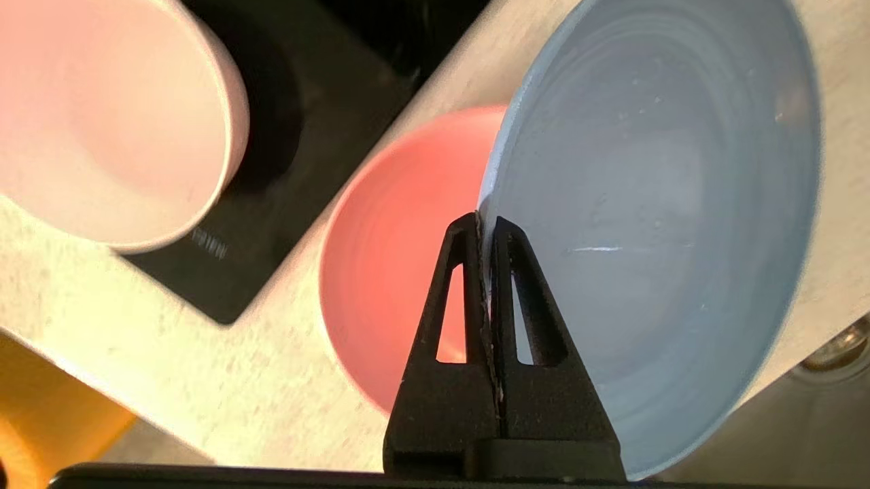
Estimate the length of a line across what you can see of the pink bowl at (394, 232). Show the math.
Real size ≈ 14.6 cm
Endpoints: (341, 362), (443, 116)
Size in pixels = √((443 − 341)² + (362 − 116)²) = 266 px
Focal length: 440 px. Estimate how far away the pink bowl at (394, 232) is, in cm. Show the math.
Depth = focal length × real size ÷ size in pixels = 440 × 14.6 ÷ 266 = 24.2 cm
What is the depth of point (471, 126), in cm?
22.2
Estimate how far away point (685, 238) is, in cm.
20.4
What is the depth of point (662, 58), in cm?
16.4
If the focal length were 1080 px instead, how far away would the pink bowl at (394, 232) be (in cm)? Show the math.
Depth = focal length × real size ÷ size in pixels = 1080 × 14.6 ÷ 266 = 59.3 cm
